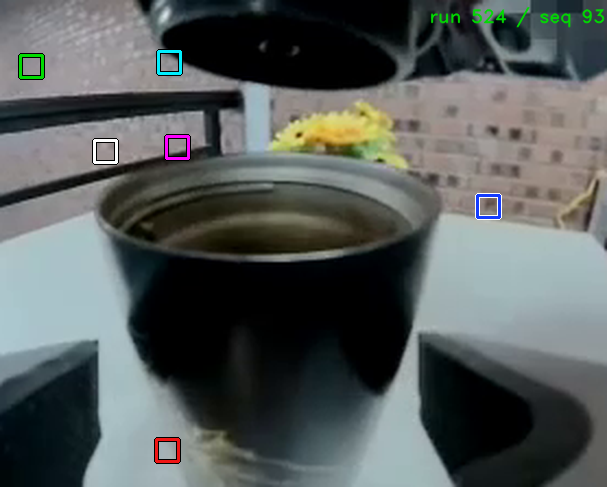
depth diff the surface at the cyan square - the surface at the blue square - 28 centimeters
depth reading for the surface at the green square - 190 centimeters
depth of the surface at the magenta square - 153 centimeters
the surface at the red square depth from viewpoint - 17 centimeters
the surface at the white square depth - 179 centimeters
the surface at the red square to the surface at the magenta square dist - 159 centimeters
